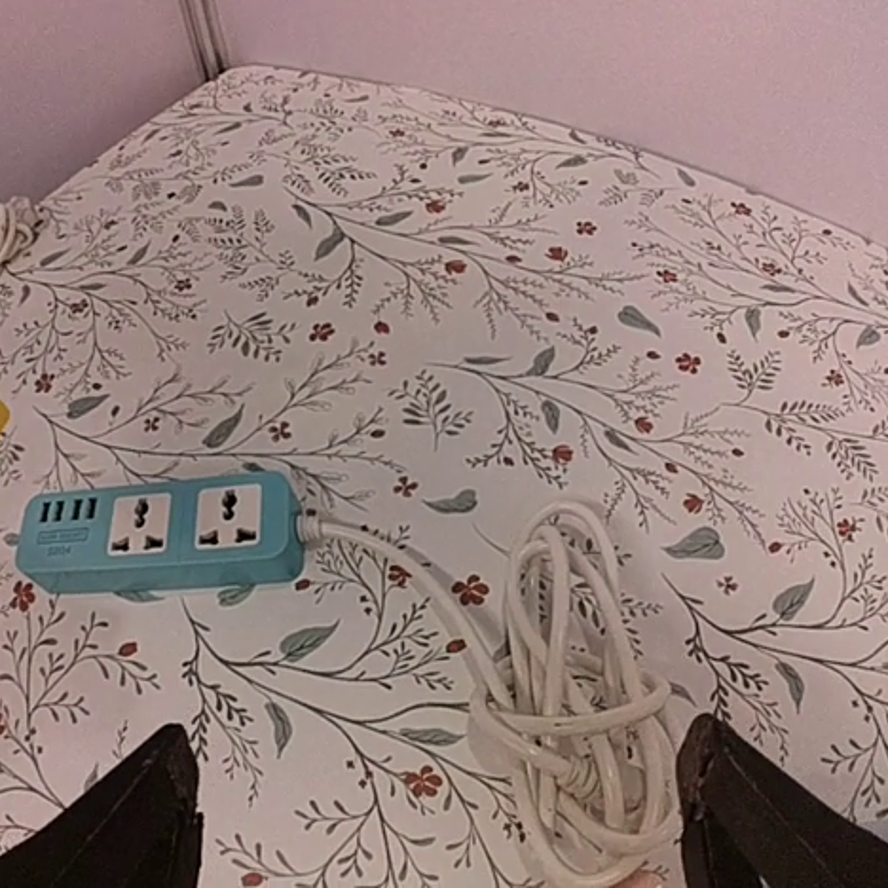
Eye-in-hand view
> how far ahead along the gripper direction is the teal power strip at 219,532
Roughly is fine.
Close to 191 mm.
> The teal power strip at 219,532, left of the hand or right of it?
From what I can see, left.
